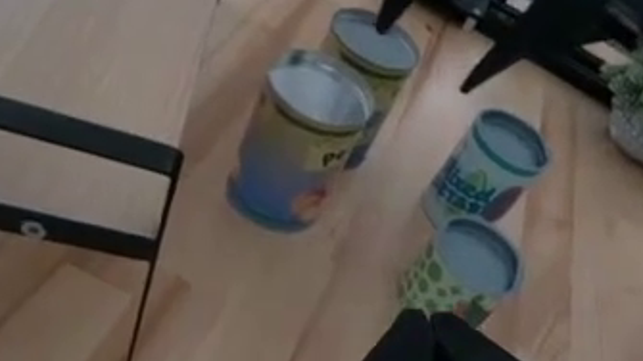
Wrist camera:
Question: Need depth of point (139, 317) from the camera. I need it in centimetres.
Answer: Approximately 34.2 cm.

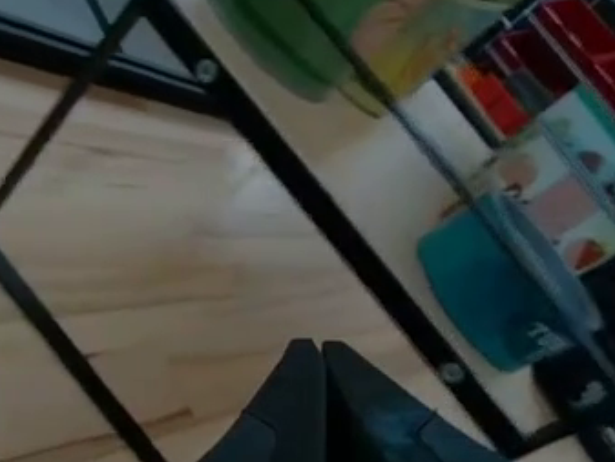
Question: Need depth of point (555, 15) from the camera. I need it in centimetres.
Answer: Approximately 420.2 cm.

